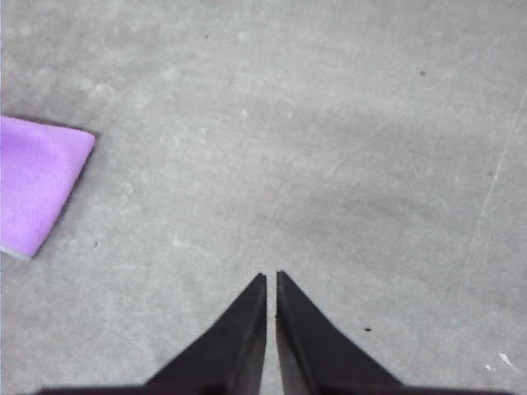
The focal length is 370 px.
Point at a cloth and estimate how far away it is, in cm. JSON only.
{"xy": [43, 160], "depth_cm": 34.0}
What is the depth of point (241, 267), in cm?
32.4
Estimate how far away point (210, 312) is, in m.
0.315
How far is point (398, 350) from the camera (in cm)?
29.3
